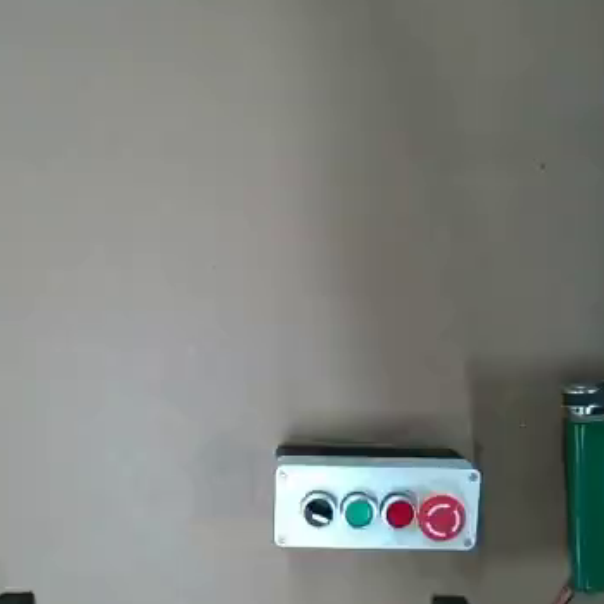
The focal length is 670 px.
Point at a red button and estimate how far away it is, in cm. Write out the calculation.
Location: (440, 513)
Opposite edges: (420, 518), (465, 518)
Size in the image = 465 - 420 = 45 px
True size ~ 3.6 cm
Distance = focal length * true size / size in the image = 670 * 3.6 / 45 = 53.6 cm
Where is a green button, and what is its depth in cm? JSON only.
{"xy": [361, 513], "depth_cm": 54.8}
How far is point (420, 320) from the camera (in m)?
0.601
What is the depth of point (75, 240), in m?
0.588
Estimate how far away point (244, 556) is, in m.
0.634
